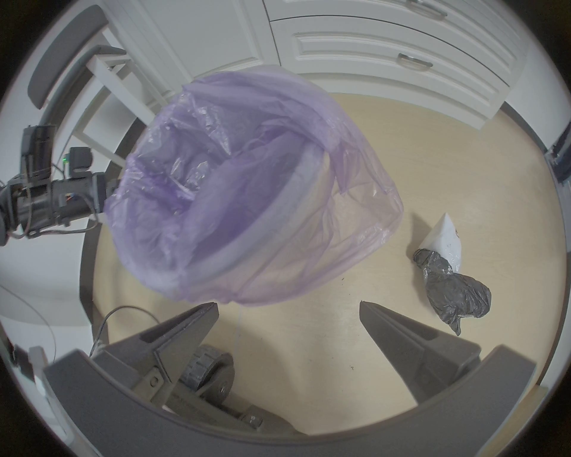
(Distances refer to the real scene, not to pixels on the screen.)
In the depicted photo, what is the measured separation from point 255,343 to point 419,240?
0.403 metres

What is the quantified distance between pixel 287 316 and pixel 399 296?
0.223 metres

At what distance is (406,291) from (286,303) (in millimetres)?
239

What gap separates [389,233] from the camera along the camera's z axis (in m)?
0.273

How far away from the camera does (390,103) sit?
0.360 meters

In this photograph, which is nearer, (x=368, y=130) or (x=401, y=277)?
(x=401, y=277)

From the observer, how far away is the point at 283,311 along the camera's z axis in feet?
0.918

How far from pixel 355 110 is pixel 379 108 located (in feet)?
0.280

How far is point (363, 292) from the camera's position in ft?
0.855

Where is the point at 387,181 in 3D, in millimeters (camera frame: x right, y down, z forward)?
(233, -109, 304)

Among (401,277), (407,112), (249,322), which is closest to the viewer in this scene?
(401,277)

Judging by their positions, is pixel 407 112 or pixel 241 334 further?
pixel 407 112

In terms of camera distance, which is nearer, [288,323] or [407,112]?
[288,323]

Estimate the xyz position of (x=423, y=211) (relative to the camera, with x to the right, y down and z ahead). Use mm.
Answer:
(308, -39, 271)

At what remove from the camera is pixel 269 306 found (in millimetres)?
287

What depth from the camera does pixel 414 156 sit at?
0.304 meters

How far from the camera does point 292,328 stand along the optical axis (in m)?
0.268

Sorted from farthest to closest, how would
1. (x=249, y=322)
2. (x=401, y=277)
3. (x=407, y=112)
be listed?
1. (x=407, y=112)
2. (x=249, y=322)
3. (x=401, y=277)

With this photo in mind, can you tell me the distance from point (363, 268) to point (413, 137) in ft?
1.298

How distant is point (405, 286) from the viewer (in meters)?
0.244

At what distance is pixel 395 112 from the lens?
34.8 cm

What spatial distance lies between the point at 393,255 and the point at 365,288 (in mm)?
86

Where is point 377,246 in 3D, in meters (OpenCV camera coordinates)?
(0.178, 0.034, 0.271)
